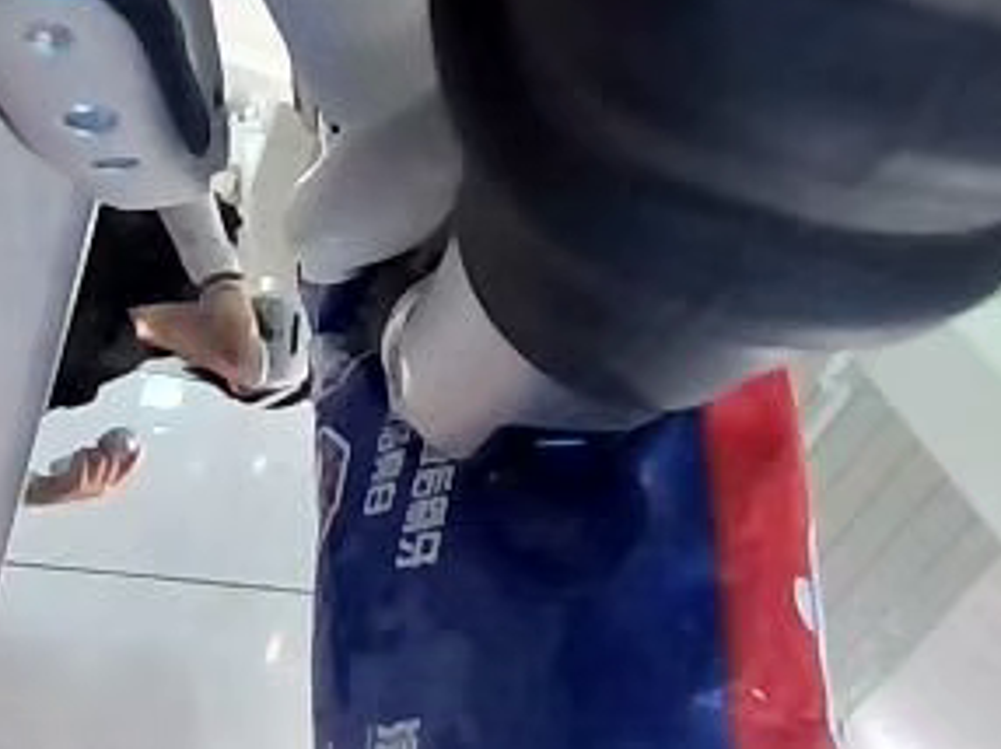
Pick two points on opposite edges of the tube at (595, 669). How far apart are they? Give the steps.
Real size ≈ 5.2 cm
Edge pixels: (318, 671), (825, 669)
Size in the image = √((825 - 318)² + (671 - 669)²) = 507 px
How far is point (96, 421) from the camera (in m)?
0.467
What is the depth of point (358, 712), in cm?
10.5
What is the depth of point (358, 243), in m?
0.120
